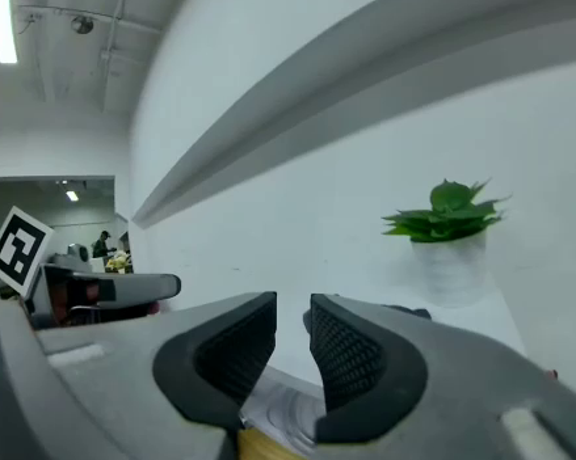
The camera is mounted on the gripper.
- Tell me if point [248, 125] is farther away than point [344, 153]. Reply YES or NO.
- YES
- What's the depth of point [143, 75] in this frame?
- approx. 1440 mm
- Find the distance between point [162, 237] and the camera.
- approx. 1626 mm
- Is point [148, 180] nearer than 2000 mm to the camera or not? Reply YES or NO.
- YES
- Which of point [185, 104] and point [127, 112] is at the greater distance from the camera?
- point [127, 112]
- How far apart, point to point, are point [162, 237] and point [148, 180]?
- approx. 629 mm
